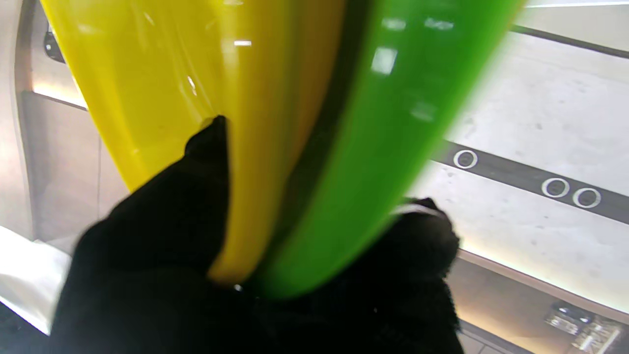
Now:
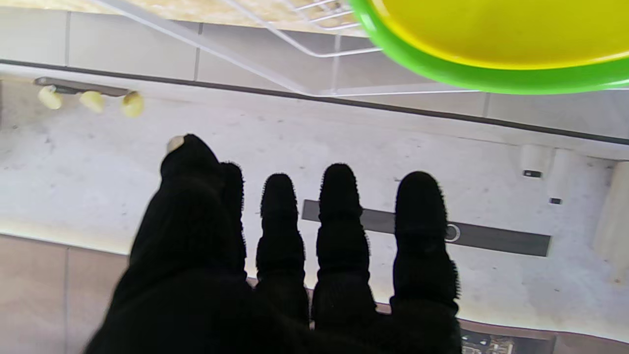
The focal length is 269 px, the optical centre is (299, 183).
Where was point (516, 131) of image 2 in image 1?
out of view
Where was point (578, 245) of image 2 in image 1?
out of view
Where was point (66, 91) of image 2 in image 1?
out of view
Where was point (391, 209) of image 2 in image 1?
[521, 159]
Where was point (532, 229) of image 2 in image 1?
out of view
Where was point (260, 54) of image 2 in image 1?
out of view
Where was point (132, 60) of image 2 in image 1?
out of view
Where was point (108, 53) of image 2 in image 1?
out of view
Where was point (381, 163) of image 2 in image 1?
[526, 104]
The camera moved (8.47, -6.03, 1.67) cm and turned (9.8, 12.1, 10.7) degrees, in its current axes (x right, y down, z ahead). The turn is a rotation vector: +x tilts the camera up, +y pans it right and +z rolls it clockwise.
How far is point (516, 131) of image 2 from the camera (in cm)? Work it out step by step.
Match in image 1: out of view, so can't triangulate
Depth ≈ 42.3 cm
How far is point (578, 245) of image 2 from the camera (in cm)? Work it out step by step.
Match in image 1: out of view, so can't triangulate
Depth ≈ 44.1 cm
